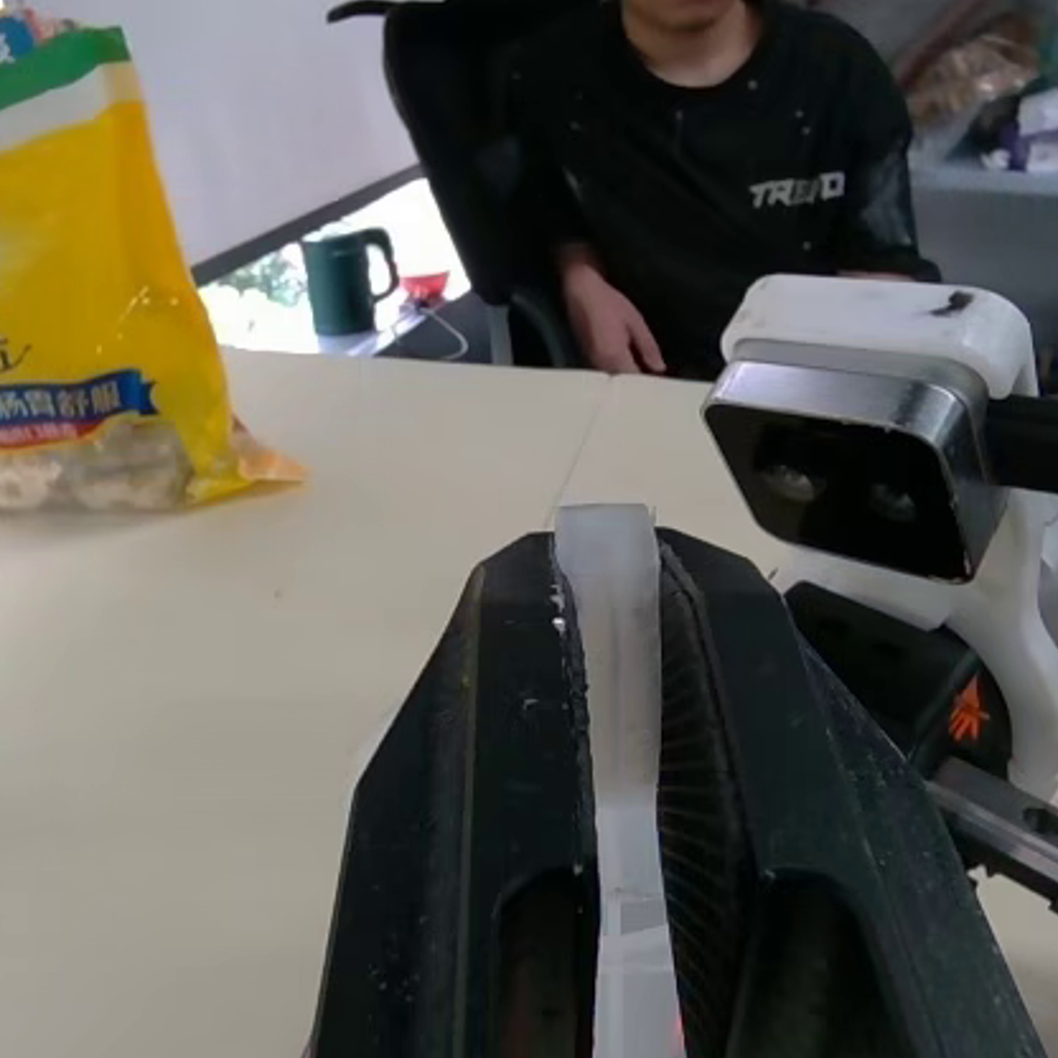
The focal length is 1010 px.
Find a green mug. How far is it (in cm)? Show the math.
Location: (344, 301)
Edges: (345, 236), (361, 331)
Apparent size = sqrt((361 - 345)**2 + (331 - 236)**2) = 96 px
Real size ~ 15.1 cm
Depth = focal length * real size / apparent size = 1010 * 15.1 / 96 = 158.9 cm
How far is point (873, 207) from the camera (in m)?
1.012
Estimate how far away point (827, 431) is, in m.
0.152
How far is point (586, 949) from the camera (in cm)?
6.0
